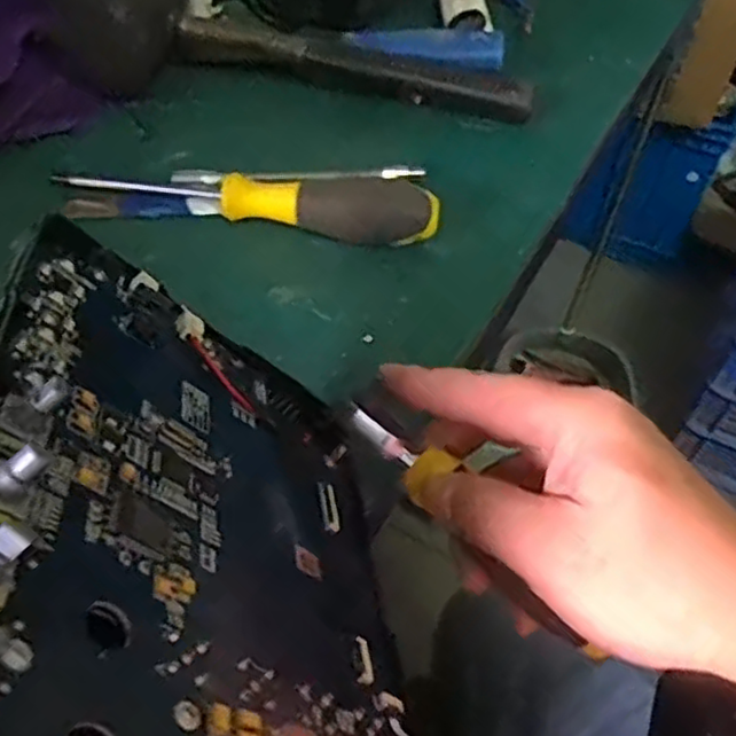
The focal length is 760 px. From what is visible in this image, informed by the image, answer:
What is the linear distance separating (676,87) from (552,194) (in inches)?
41.32

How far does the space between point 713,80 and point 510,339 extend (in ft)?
1.876

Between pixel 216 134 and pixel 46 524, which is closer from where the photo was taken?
pixel 46 524

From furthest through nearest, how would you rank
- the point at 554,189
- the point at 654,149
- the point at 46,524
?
the point at 654,149 > the point at 554,189 > the point at 46,524

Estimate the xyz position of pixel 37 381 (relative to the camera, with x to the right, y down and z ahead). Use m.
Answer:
(-0.080, 0.003, 0.185)

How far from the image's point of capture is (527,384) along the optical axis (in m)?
0.239

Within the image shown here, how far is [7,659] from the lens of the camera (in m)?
0.132

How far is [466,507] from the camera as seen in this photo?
24.1cm

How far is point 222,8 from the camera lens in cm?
53.6

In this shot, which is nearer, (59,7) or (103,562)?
(103,562)

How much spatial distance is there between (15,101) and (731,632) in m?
0.433

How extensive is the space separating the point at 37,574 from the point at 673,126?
1452 mm

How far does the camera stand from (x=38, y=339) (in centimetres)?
19.8

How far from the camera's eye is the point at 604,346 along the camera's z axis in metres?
1.355

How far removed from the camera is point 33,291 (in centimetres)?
21.2

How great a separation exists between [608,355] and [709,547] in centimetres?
120.1

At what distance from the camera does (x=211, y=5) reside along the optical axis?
53.0cm

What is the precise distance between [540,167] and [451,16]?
15.1 cm

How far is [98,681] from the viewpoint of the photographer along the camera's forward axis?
14.5 cm

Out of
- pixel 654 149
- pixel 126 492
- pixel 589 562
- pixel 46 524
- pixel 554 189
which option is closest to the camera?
pixel 46 524

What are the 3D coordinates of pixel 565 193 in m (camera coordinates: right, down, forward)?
(0.116, -0.103, 0.446)

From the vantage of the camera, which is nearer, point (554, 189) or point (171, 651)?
point (171, 651)

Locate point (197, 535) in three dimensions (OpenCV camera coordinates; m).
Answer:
(-0.044, 0.043, 0.195)
